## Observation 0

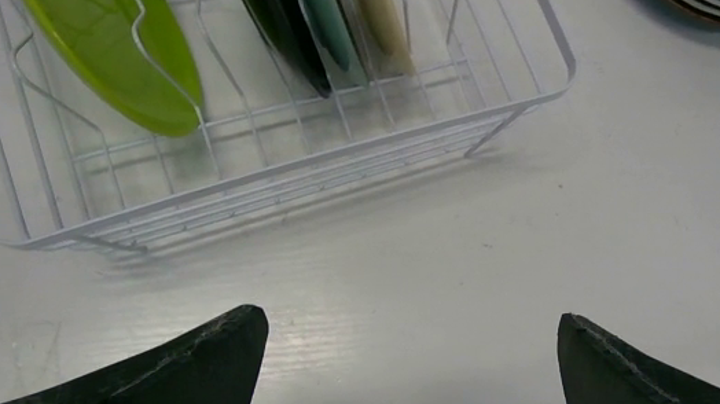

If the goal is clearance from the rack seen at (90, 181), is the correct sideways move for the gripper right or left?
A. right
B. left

A

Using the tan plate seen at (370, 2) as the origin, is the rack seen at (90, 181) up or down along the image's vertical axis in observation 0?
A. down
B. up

A

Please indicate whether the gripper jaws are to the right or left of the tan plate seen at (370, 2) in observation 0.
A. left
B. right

B

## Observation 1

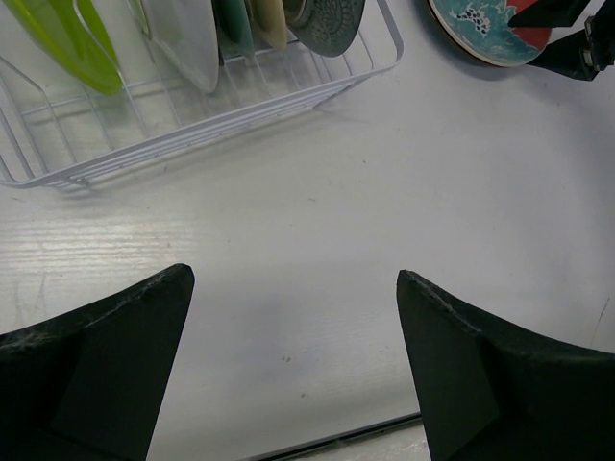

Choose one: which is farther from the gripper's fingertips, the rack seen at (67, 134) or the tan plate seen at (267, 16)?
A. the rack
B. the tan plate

A

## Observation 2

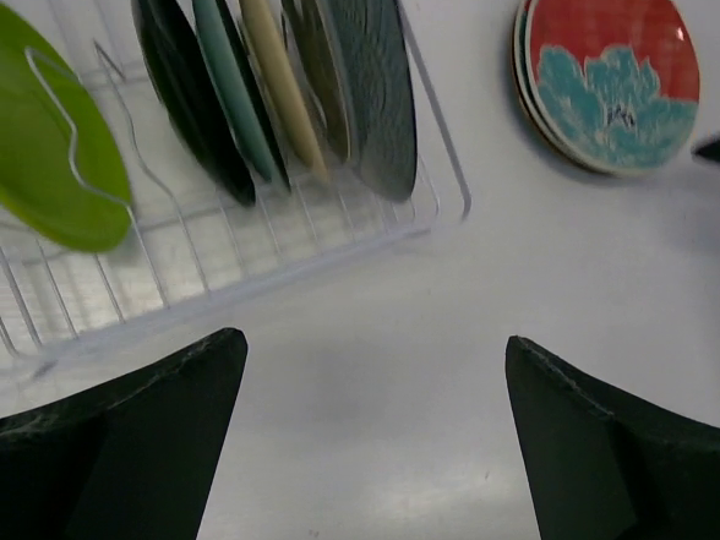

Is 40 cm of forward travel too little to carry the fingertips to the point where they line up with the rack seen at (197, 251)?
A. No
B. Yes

A

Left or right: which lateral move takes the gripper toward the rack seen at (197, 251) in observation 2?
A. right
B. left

B

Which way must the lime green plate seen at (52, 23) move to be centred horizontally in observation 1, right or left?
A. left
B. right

B

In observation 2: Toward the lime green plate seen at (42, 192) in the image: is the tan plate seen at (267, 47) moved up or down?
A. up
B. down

B

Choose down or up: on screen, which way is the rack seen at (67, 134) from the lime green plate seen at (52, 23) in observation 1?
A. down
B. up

A

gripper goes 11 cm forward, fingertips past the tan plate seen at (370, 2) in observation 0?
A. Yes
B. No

B

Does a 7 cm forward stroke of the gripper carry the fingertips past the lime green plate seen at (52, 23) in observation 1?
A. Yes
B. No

B

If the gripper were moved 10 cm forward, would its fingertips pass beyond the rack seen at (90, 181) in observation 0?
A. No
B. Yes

A

